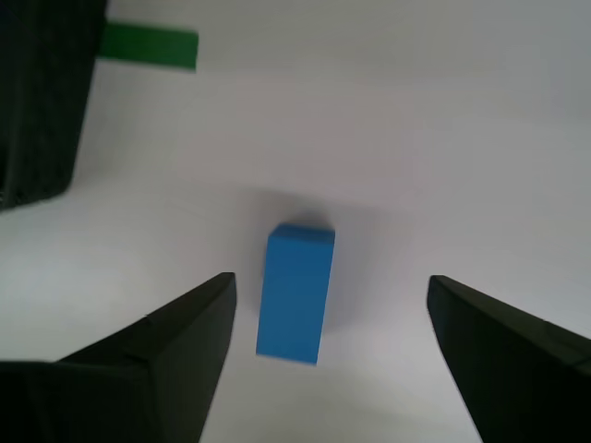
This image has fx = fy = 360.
Report the depth value at the surface at column 335, row 88. (in centimeters) Roughly is fine.
Answer: The distance from the camera to the surface at column 335, row 88 is 21 centimeters.
Give me the range from the camera to the surface at column 540, row 363. (in centimeters) Roughly is fine.
Answer: The surface at column 540, row 363 is at a depth of 6 centimeters.
What's the distance from my viewpoint to the surface at column 268, row 403? (in centimeters) Roughly is fine.
Answer: Measured from the camera, the surface at column 268, row 403 is 28 centimeters away.
What is the distance between the camera and the surface at column 364, row 196? (in centimeters) Roughly is fine.
Answer: The distance from the camera to the surface at column 364, row 196 comes out to 23 centimeters.
